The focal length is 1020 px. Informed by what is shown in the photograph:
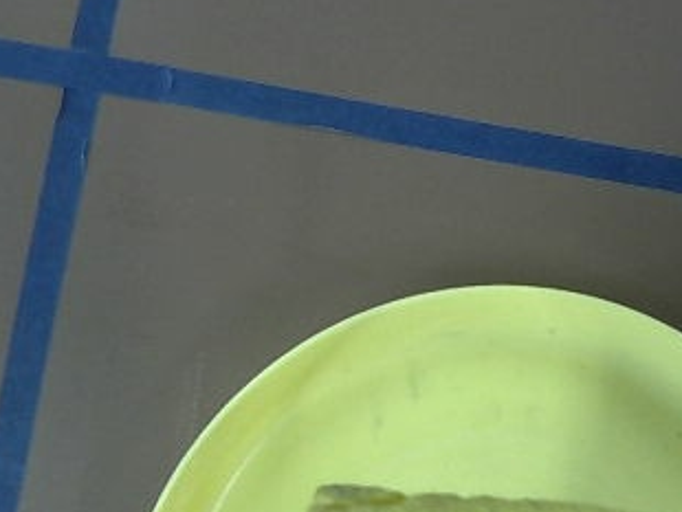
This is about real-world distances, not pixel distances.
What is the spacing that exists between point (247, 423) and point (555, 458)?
0.262 ft

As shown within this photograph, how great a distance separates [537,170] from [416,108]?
37 mm

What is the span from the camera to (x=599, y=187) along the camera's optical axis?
0.27m

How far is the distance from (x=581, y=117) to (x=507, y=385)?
3.00 inches

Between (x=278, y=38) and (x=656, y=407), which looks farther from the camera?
(x=278, y=38)

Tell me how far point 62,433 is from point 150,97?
91 millimetres

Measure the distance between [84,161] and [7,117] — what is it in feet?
0.07

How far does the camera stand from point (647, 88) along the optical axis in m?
0.28

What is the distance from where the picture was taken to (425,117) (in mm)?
275

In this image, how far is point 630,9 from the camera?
0.28 meters

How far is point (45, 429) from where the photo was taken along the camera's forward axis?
0.867ft

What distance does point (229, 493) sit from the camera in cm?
25.5

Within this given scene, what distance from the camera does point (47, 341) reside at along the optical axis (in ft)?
0.88

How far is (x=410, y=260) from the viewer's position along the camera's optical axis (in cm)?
27.0

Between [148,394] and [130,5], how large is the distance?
0.338 ft

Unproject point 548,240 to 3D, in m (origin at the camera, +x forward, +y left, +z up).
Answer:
(0.271, -0.056, 0.004)

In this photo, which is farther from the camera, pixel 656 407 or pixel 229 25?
pixel 229 25

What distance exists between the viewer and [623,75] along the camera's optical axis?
276 millimetres

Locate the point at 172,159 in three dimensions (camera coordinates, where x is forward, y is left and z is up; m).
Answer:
(0.273, 0.044, 0.025)

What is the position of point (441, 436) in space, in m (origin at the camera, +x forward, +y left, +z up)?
(0.260, -0.026, -0.047)
